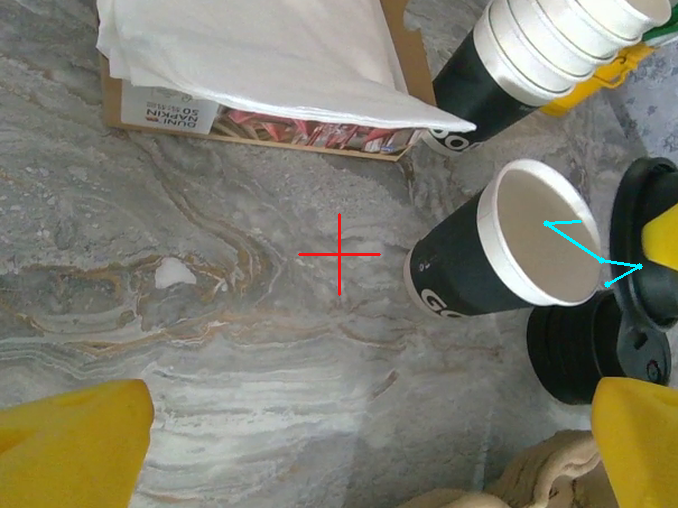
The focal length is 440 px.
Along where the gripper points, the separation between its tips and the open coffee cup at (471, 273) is 155 mm.
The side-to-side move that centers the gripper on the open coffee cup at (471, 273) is 59 mm right.
